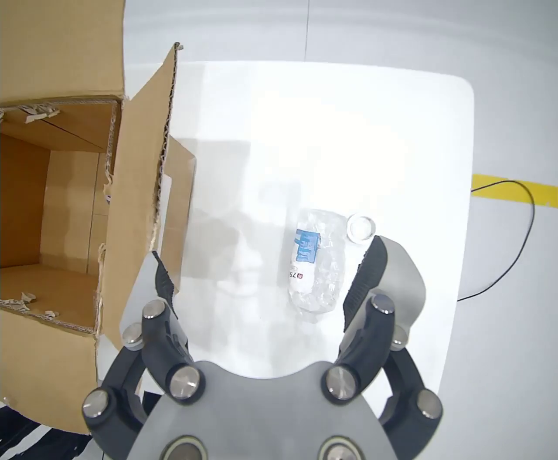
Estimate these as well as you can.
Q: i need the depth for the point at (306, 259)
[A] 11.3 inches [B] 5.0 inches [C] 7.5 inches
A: A
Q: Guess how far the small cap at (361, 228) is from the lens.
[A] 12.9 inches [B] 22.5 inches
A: A
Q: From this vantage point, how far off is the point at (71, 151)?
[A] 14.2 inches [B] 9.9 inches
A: A
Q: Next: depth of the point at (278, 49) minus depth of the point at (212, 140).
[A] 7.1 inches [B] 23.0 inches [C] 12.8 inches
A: B
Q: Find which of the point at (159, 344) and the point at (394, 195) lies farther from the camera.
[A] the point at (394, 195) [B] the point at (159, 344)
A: A
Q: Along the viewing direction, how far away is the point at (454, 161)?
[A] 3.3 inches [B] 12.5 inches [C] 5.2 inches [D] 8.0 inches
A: B
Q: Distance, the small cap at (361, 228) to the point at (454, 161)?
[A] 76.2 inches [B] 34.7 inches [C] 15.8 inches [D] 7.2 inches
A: D
